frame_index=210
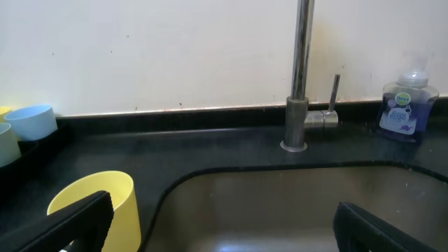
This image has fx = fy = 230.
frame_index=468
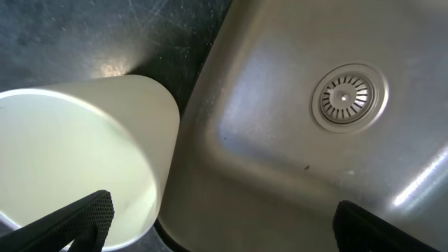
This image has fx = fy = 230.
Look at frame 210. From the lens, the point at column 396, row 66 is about forty-six centimetres away.
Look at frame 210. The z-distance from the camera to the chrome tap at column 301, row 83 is thirty-seven centimetres.
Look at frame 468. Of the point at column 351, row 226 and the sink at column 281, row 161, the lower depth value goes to the point at column 351, row 226.
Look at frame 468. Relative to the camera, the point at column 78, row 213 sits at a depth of eight centimetres.
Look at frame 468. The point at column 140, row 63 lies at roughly sixteen centimetres from the camera.
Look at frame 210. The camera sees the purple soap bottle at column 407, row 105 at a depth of forty centimetres.
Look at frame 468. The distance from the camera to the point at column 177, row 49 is sixteen centimetres.
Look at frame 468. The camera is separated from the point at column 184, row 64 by sixteen centimetres.
